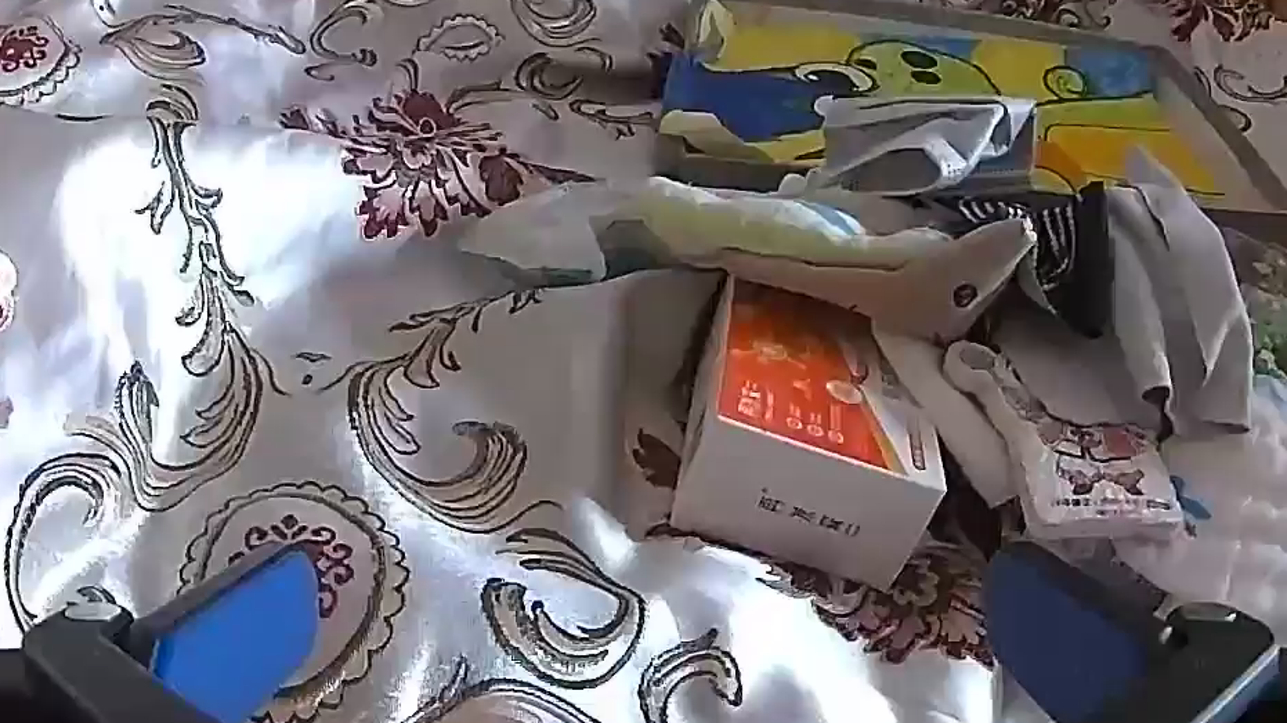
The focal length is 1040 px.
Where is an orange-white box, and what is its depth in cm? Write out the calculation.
Pixel: (813, 437)
Endpoints: (691, 399), (944, 475)
Span in pixels = sqrt((944 - 691)**2 + (475 - 399)**2) = 264 px
Actual span ~ 8.3 cm
Distance from the camera = focal length * actual span / span in pixels = 1040 * 8.3 / 264 = 32.7 cm
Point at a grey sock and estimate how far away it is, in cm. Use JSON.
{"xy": [1186, 318], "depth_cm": 32.5}
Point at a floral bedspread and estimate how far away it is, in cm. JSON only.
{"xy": [87, 208], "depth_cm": 30.7}
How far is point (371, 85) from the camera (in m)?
0.55
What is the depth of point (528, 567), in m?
0.30
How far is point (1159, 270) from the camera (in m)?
0.34
